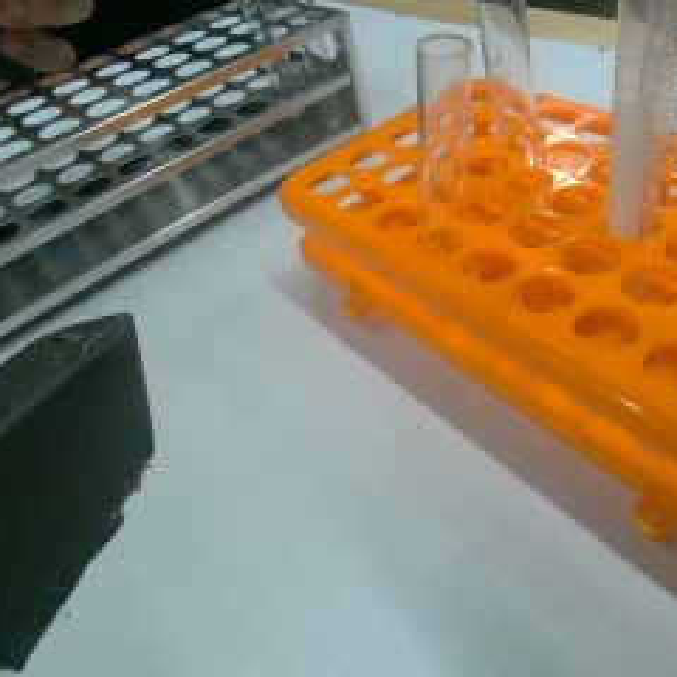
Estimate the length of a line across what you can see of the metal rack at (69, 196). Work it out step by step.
True size ≈ 10.4 cm
Edge pixels: (77, 69), (151, 249)
Apparent size = sqrt((151 - 77)^2 + (249 - 69)^2) = 195 px
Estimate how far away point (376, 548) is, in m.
0.19
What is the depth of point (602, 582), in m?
0.17
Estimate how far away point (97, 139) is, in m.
0.27
